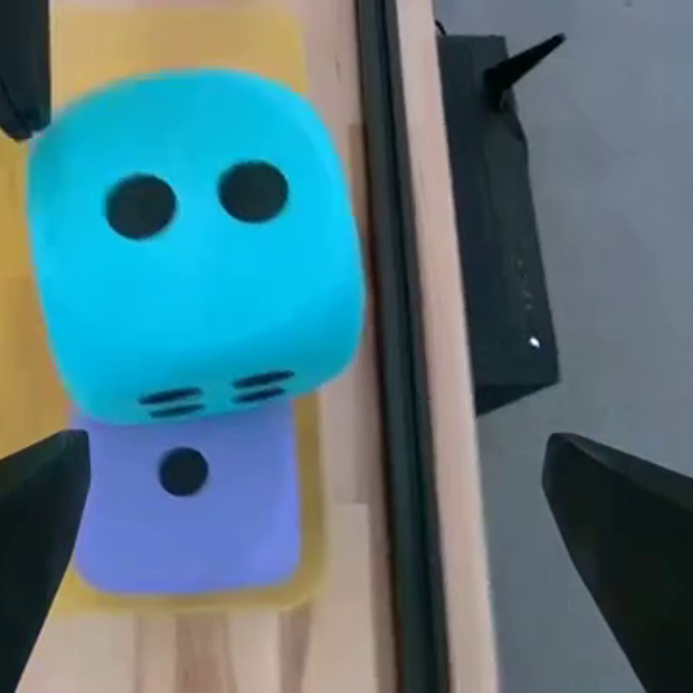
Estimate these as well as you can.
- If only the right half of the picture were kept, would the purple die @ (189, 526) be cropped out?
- yes
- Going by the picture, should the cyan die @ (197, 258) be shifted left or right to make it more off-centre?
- left
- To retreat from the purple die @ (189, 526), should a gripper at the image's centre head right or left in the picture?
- right
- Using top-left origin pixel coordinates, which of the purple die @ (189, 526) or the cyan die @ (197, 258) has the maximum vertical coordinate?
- the purple die
